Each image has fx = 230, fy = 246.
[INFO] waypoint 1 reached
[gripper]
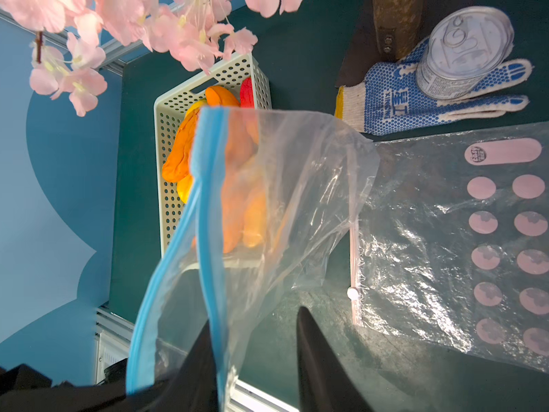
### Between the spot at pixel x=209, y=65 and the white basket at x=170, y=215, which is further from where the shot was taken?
the white basket at x=170, y=215

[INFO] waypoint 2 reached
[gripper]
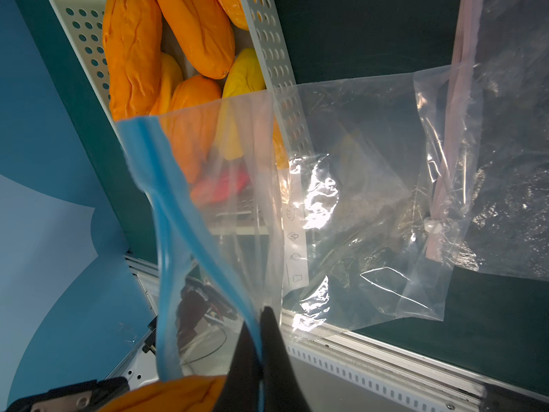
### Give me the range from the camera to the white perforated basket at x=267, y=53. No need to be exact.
about 8in

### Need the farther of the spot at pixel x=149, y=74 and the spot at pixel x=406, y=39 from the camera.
the spot at pixel x=149, y=74

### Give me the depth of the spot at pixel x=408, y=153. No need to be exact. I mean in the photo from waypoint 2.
about 9in

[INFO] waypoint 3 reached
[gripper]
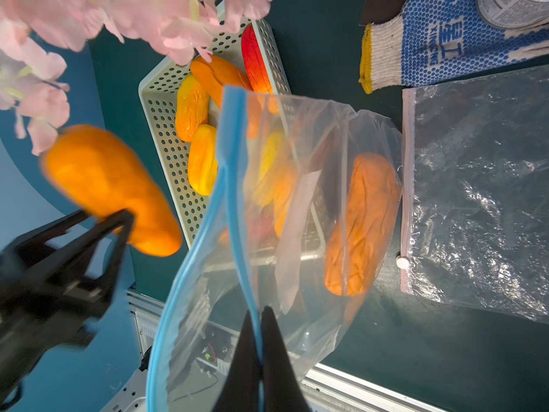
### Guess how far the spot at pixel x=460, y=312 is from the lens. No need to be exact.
about 13in

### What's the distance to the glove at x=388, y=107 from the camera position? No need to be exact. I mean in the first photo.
about 14in

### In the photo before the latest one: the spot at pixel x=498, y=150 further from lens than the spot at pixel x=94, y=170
no

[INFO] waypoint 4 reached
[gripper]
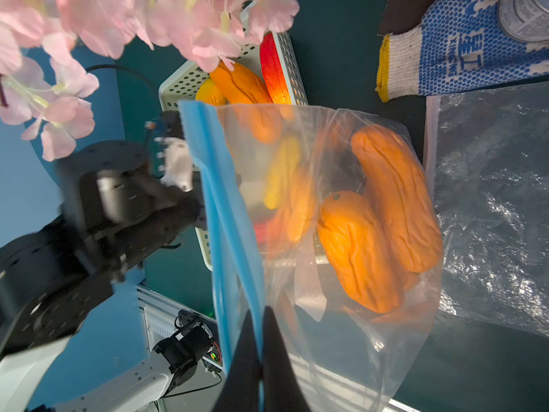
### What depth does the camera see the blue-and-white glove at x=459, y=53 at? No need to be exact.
about 10in

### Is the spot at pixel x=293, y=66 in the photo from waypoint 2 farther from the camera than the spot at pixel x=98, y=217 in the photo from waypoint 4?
yes

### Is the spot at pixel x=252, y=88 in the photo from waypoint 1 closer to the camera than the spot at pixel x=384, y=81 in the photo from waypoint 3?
no

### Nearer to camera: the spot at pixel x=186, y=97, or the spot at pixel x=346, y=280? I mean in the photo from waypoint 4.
the spot at pixel x=346, y=280

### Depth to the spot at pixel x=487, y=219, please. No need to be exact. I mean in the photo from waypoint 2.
about 10in

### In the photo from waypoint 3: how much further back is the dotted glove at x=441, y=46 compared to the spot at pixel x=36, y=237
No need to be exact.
about 4in

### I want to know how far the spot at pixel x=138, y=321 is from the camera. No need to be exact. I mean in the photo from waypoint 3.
about 29in

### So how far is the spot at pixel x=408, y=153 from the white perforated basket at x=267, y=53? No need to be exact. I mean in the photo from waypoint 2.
about 6in

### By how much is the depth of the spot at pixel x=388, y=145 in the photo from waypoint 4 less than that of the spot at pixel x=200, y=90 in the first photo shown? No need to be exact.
8in

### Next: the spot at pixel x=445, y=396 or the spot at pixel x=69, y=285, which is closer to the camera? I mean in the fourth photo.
the spot at pixel x=69, y=285

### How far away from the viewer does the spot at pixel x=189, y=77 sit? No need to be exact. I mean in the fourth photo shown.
about 15in

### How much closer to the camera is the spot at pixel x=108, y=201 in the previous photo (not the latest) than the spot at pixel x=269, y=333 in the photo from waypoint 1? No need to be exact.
10in

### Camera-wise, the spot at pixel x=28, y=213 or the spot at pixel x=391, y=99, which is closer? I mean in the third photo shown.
the spot at pixel x=391, y=99

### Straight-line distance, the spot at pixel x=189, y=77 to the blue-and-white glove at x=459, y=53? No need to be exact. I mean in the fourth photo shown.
about 15in

